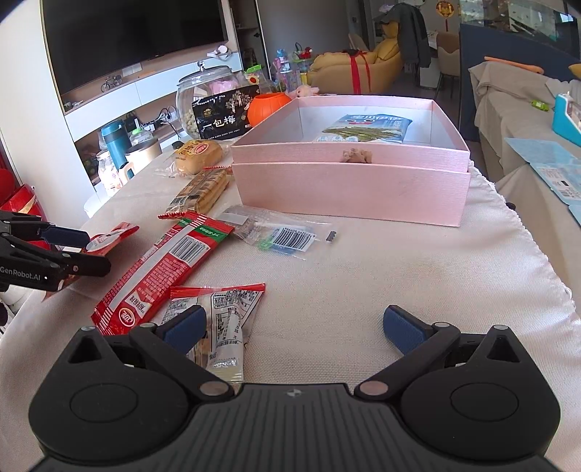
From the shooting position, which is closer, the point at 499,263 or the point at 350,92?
the point at 499,263

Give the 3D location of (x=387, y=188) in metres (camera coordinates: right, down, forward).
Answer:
(0.072, -0.043, 0.196)

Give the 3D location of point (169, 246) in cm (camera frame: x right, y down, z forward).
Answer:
(-10.5, 0.1, 21.1)

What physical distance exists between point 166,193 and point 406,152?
29.6cm

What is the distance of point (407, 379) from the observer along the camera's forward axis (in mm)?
58

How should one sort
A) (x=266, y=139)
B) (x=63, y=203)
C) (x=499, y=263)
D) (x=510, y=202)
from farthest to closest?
1. (x=63, y=203)
2. (x=510, y=202)
3. (x=266, y=139)
4. (x=499, y=263)

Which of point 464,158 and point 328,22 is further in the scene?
point 328,22

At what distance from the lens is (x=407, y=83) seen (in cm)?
337.6

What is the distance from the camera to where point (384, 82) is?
1.655 metres

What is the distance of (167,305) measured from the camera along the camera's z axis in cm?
17.9

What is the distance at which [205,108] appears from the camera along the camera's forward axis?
0.786m

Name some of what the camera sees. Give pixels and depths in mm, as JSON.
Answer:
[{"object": "small white snack packet", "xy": [222, 320], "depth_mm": 151}]

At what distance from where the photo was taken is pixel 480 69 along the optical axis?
3.694ft

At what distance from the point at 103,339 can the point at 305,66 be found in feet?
13.122

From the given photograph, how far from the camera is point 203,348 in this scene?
0.140m

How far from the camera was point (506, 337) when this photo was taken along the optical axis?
0.066 m

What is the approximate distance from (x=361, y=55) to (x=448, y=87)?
7.617ft

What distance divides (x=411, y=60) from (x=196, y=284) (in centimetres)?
202.7
